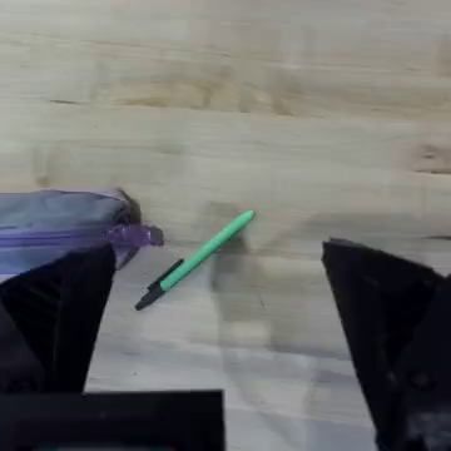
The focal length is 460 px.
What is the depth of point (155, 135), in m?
0.457
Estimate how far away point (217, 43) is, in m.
0.455
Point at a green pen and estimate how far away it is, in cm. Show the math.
Pixel: (194, 261)
Endpoints: (135, 308), (251, 210)
Apparent span = √((251 − 135)² + (308 − 210)²) = 152 px
Actual span ≈ 14.6 cm
Depth = focal length × actual span / apparent span = 460 × 14.6 / 152 = 44.2 cm
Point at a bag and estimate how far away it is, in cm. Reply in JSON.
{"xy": [10, 232], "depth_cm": 36.2}
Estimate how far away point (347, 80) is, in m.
0.436
